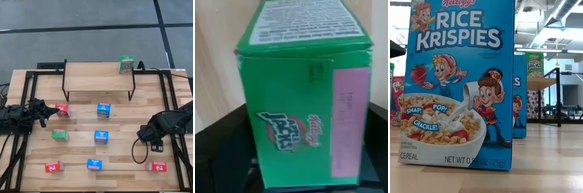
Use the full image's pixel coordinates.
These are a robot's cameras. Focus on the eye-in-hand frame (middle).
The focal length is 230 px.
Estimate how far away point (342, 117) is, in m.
0.08
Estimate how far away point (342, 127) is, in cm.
8.6
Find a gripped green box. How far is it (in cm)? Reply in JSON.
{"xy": [307, 85], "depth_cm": 7.7}
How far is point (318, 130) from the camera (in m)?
0.09
